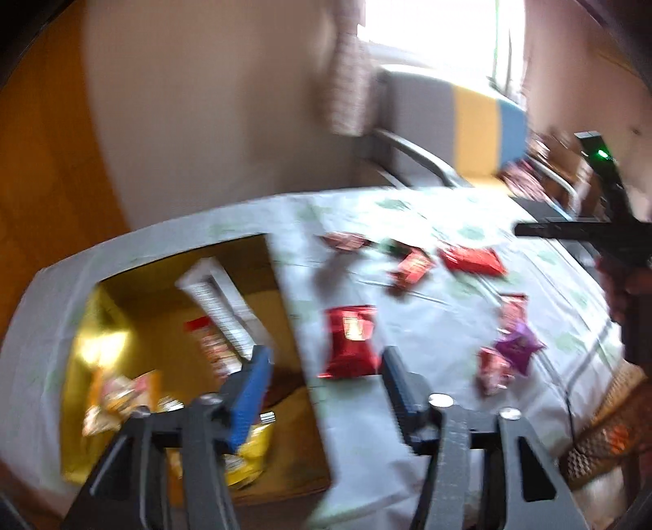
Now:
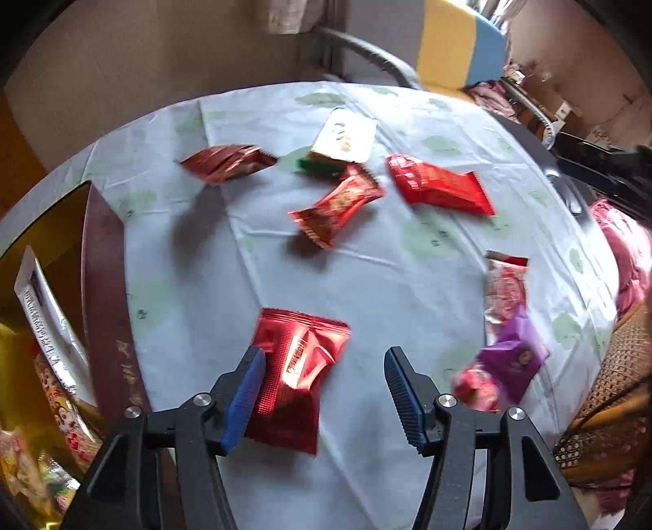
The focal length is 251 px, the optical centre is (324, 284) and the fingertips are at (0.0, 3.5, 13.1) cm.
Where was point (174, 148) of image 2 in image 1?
[301, 227]
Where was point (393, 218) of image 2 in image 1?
[441, 278]
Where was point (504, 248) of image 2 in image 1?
[512, 291]
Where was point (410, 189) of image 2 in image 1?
[451, 262]
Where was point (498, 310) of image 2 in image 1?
[506, 324]
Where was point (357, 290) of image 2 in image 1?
[421, 312]
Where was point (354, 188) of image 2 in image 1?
[418, 261]
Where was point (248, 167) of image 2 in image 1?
[358, 245]
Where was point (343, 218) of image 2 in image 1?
[414, 277]
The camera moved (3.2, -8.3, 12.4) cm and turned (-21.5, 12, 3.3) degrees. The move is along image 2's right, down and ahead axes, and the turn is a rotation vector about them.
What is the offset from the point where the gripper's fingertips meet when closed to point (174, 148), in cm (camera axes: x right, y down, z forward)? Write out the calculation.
Same point in image 1: (301, 227)
Lens distortion: too large to triangulate
Depth by eye ≈ 19.6 cm
Right of the camera ≈ -15.5 cm
Down from the camera ≈ -14.1 cm
Offset = (right, down, depth) - fingertips = (-15.5, -14.1, 19.6) - (0.0, 3.5, 13.1) = (-15.5, -17.6, 6.5) cm
Is that point where the fingertips would close? no
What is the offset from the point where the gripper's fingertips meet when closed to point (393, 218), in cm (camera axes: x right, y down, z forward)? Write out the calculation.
Same point in image 1: (441, 278)
Lens distortion: small
With the camera's turn undone = (441, 278) rotated by (21.5, -12, -3.3) degrees = (385, 177)
Disparity in y = 177 - 218 = -41 px
Pixels from centre = 177 - 284 = -107 px
Depth = (focal length × move down - pixels from centre × move ahead) / disparity = (251 × (-8.3) - (-107) × 12.4) / (-41) = (-2083.3 - (-1326.8)) / (-41) = -756.5 / (-41) = 18.5 cm
Right of the camera ≈ 5.5 cm
Down from the camera ≈ -5.2 cm
Offset = (right, down, depth) - fingertips = (5.5, -5.2, 18.5) - (0.0, 3.5, 13.1) = (5.5, -8.7, 5.4) cm
Is that point where the fingertips would close? no
